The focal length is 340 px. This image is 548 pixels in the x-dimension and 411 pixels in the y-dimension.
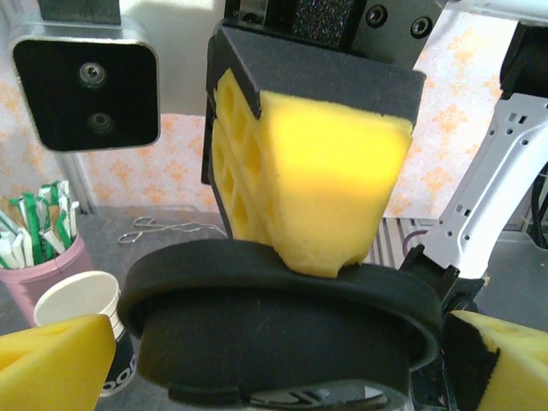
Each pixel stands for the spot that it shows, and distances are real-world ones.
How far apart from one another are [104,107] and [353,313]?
0.11 metres

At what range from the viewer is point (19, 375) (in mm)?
63

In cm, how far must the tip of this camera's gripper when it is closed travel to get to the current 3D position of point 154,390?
41.8

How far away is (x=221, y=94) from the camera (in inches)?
3.91

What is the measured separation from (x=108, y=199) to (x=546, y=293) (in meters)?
0.94

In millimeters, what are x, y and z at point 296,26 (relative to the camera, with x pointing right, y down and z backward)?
(9, -58, -108)

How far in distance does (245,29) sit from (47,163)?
837 millimetres

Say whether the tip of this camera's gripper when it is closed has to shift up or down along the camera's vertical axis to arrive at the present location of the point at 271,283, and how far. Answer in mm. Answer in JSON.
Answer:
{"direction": "up", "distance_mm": 19}

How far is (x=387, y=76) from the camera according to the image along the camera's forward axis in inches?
3.48

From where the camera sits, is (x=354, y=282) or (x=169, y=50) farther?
(x=169, y=50)

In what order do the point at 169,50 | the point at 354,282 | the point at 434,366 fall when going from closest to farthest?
the point at 354,282 < the point at 169,50 < the point at 434,366

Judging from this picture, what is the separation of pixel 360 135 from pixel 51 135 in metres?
0.11

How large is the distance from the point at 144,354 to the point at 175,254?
0.03 m

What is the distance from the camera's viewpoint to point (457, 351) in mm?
85

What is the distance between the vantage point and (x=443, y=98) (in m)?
0.62

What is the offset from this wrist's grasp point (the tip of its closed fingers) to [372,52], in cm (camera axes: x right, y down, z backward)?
(3.3, -8.6, -1.7)

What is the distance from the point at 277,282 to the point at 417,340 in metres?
0.04

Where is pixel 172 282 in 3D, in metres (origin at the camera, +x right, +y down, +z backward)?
(-0.020, 0.016, -0.070)

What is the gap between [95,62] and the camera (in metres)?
0.11

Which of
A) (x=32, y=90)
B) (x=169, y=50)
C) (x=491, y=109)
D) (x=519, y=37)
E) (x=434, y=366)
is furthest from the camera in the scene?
(x=491, y=109)

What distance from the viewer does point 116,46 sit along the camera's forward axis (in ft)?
0.35

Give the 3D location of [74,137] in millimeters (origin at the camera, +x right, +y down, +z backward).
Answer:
(-71, -25, -121)

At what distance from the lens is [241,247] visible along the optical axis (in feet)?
0.23

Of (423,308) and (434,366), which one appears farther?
(434,366)

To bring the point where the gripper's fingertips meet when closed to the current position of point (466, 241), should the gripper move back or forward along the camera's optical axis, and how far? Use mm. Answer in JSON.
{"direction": "forward", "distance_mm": 263}

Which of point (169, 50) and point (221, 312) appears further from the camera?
point (169, 50)

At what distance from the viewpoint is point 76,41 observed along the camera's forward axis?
102 millimetres
